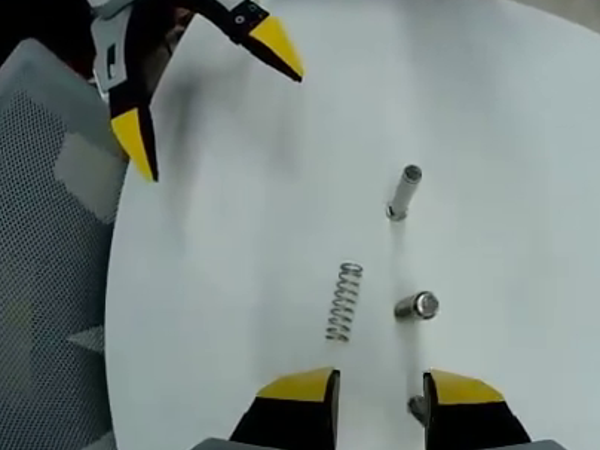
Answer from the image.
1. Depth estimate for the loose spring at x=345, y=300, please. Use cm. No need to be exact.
roughly 21 centimeters
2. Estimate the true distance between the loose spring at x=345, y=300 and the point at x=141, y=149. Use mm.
roughly 167 millimeters
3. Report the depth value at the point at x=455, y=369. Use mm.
roughly 182 millimeters
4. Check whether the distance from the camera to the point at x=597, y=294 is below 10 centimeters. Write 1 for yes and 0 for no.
0
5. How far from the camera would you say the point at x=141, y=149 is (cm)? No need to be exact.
roughly 18 centimeters
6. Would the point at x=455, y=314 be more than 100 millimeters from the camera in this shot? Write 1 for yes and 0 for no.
1
